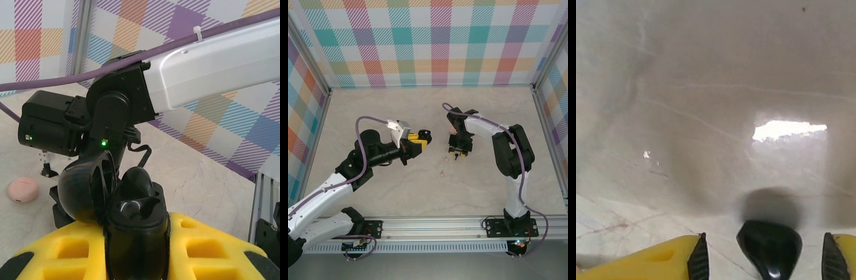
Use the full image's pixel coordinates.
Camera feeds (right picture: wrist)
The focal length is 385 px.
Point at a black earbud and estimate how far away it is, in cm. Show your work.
Pixel: (770, 253)
Endpoints: (739, 245), (794, 270)
Apparent span = √((794 - 739)² + (270 - 245)²) = 60 px
Real span ≈ 1.5 cm
Distance = focal length · real span / apparent span = 385 · 1.5 / 60 = 9.6 cm
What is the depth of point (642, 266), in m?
0.073
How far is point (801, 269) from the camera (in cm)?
10.9
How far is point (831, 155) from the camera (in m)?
0.087
